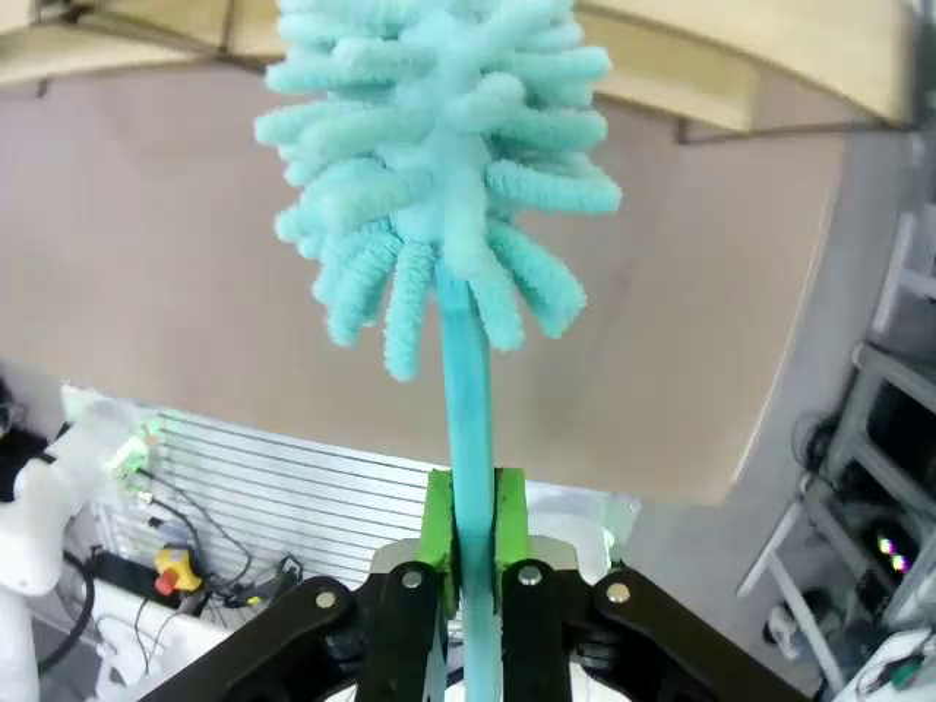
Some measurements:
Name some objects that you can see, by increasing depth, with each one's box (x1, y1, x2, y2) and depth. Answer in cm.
wooden shelf: [0, 0, 758, 130], 31.9 cm
grey metal frame: [803, 345, 936, 626], 132.0 cm

